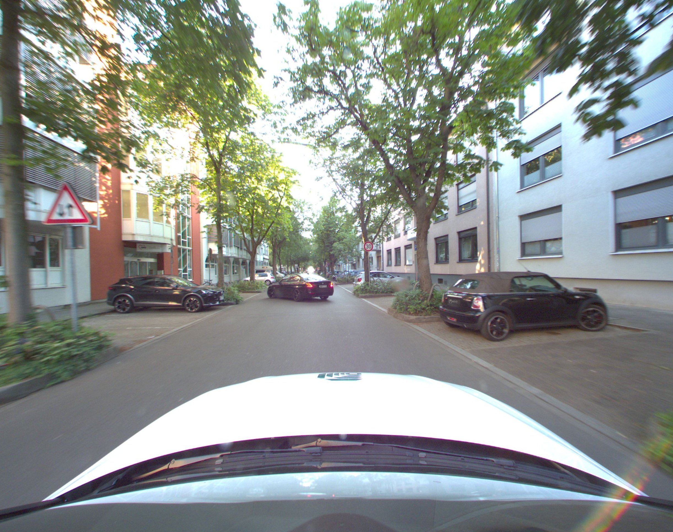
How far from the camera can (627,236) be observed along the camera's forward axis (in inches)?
322

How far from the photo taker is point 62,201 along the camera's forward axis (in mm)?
4850

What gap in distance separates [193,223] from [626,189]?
2738 centimetres

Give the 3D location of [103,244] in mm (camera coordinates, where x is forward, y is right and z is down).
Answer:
(13827, -11993, -1063)

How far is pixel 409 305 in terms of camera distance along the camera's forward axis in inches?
328

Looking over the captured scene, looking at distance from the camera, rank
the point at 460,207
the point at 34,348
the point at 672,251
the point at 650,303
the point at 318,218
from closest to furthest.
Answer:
the point at 34,348, the point at 672,251, the point at 650,303, the point at 460,207, the point at 318,218

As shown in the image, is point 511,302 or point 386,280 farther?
point 386,280

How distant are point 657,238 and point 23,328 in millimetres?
14309

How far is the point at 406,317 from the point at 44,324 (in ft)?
25.8

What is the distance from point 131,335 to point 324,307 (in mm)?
6276

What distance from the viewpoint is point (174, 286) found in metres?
10.9

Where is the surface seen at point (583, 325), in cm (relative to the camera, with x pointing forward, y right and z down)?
(610, 564, 133)

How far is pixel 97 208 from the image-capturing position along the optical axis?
13514mm

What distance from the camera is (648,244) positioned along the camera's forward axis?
765cm

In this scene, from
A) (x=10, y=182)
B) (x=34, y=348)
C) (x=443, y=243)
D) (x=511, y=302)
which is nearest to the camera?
(x=34, y=348)

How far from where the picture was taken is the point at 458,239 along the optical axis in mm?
17208

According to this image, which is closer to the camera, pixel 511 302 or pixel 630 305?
pixel 511 302

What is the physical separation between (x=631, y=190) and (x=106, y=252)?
21.6 metres

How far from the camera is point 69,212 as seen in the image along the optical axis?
16.0ft

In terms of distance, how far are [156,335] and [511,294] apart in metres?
8.62

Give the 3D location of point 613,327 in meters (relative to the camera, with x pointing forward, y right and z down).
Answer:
(6.16, 6.40, 1.41)

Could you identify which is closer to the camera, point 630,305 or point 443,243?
point 630,305

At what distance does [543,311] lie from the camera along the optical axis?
19.2 feet
